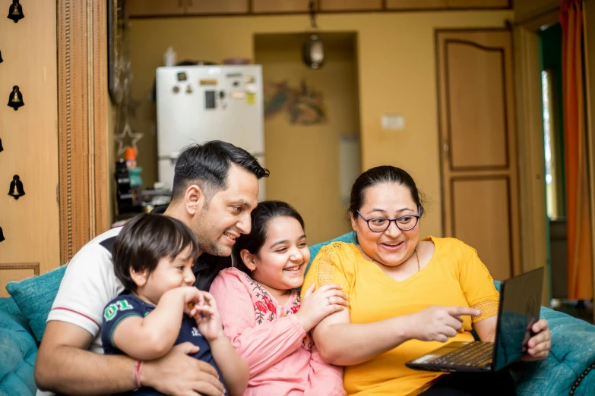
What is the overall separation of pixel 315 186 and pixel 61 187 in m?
3.65

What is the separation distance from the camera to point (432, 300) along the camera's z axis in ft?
5.37

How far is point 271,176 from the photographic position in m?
6.21

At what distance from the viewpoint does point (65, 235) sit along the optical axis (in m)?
2.92

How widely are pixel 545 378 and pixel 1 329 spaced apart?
141cm

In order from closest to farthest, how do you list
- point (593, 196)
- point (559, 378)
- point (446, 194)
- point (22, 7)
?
point (559, 378)
point (22, 7)
point (593, 196)
point (446, 194)

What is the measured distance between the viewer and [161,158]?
15.4ft

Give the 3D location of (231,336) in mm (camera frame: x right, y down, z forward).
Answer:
(-171, 358, 1531)

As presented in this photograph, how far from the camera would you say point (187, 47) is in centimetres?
543

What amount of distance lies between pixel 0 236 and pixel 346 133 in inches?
160

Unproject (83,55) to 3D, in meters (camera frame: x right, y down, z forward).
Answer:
(-1.04, -0.70, 2.89)

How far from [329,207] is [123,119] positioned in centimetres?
227

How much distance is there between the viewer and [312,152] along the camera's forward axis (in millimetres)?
6285

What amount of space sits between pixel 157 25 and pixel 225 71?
3.69ft

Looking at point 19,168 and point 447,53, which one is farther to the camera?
point 447,53

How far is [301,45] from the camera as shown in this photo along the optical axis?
5.98 metres

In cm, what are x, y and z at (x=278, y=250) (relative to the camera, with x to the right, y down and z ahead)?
(-5, 15, 171)

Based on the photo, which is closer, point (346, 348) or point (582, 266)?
point (346, 348)

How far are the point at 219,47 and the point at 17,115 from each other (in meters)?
2.81

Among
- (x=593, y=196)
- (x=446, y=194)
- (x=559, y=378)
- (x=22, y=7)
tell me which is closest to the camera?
(x=559, y=378)

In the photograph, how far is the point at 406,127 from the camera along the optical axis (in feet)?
18.1

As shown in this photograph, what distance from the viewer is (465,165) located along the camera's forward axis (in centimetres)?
550

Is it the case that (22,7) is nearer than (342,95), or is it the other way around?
(22,7)
